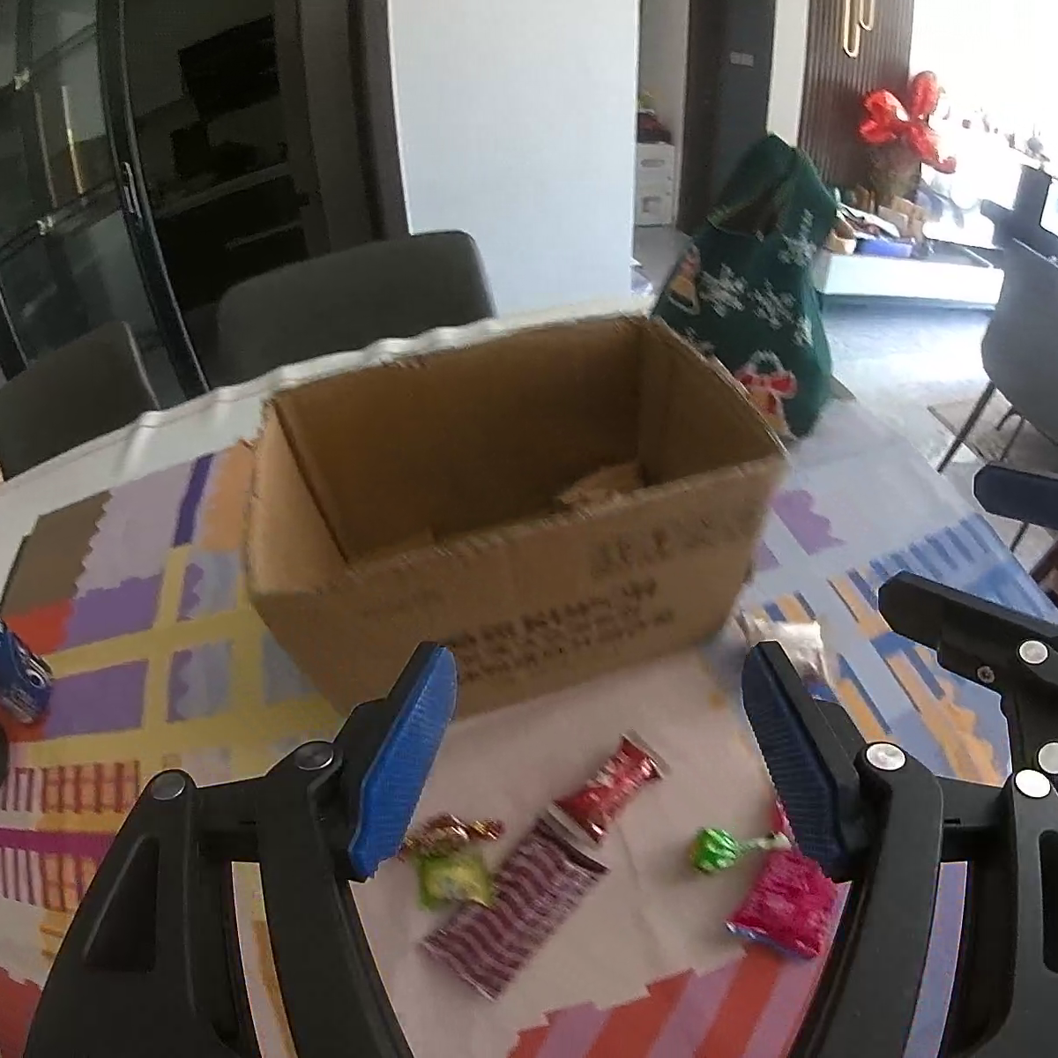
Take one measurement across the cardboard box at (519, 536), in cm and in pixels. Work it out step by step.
Real size ≈ 20.0 cm
Edges: (473, 345), (556, 688)
Size in the image = sqrt((556 - 473)^2 + (688 - 345)^2) = 353 px
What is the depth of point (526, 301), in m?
1.43
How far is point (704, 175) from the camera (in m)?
3.07
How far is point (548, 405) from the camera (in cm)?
33.7
